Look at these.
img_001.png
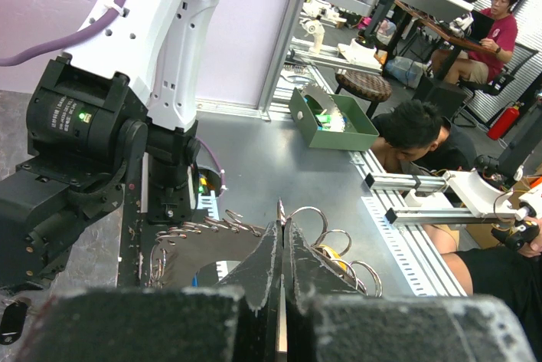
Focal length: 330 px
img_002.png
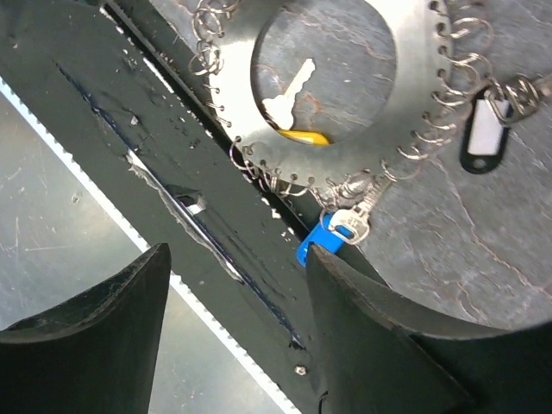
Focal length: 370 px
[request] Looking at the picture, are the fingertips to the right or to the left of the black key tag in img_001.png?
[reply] right
